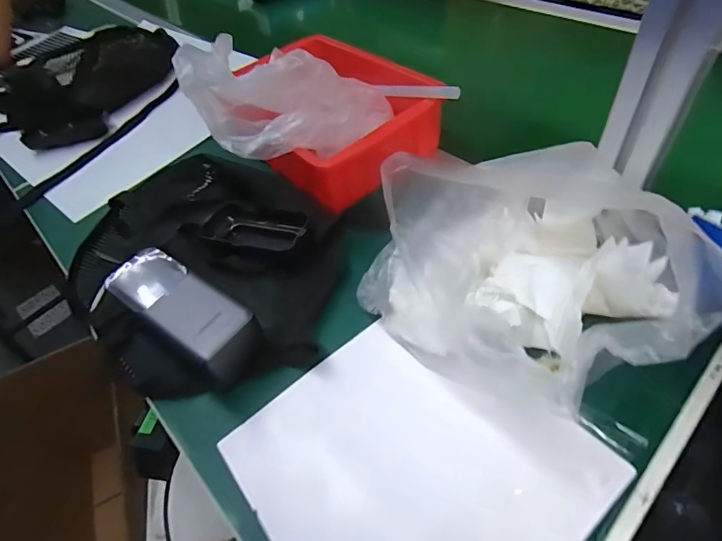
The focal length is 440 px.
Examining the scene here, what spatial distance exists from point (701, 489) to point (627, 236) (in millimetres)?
161

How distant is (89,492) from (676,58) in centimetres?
95.8

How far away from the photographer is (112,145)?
60.0 cm

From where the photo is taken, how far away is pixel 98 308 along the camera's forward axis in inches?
15.82

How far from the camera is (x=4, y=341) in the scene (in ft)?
4.184

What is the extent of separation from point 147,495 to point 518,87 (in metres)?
1.180

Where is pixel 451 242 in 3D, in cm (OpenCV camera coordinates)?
(7.0, -2.2, 33.7)

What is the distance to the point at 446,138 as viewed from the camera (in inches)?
48.69

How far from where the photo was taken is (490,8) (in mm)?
1028

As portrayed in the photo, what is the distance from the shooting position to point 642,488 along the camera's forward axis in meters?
0.274

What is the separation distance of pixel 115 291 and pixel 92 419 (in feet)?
1.648

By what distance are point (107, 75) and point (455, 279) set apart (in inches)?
26.38

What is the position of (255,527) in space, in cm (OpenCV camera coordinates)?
(-6.6, 16.2, 28.6)

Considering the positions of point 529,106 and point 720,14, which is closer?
point 720,14

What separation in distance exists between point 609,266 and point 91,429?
0.793 m

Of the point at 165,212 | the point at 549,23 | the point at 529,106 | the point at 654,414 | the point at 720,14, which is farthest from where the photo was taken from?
the point at 529,106

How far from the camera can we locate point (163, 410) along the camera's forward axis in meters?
0.350

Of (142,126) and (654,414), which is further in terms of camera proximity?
(142,126)

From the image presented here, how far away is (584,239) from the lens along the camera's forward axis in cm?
30.9

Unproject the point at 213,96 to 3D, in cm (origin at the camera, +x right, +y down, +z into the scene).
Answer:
(-12.6, -14.9, 37.4)

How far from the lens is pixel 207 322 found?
324mm

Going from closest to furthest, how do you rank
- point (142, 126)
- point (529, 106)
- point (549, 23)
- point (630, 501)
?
point (630, 501), point (142, 126), point (549, 23), point (529, 106)

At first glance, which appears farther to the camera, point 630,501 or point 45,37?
point 45,37
